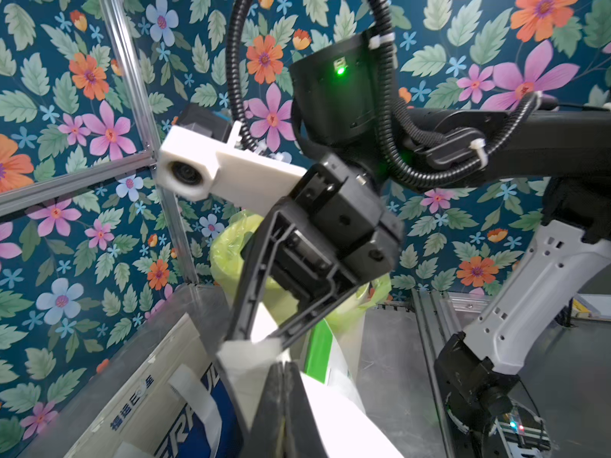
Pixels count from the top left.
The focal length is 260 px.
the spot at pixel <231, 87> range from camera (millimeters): 163
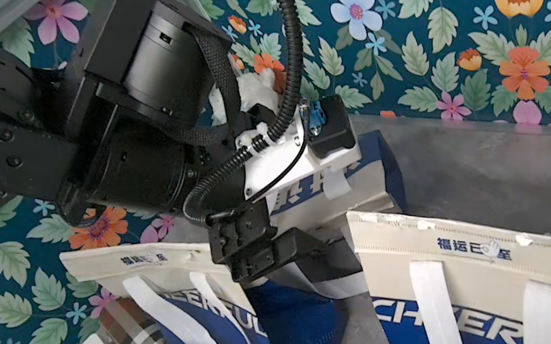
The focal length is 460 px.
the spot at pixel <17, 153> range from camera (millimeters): 252
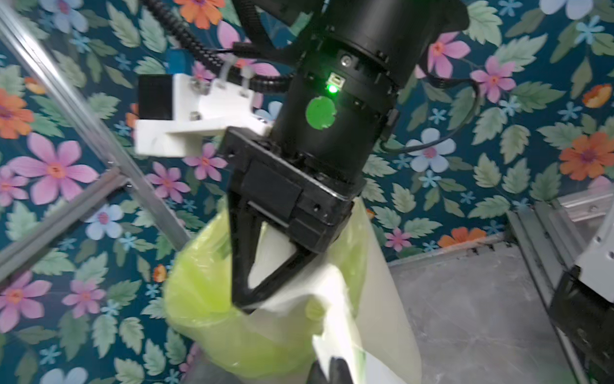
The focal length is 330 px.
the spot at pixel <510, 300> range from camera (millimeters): 498
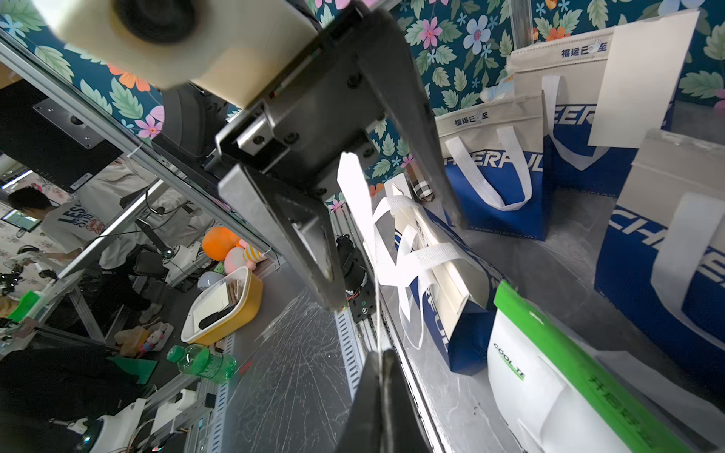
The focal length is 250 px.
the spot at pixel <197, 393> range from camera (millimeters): 675
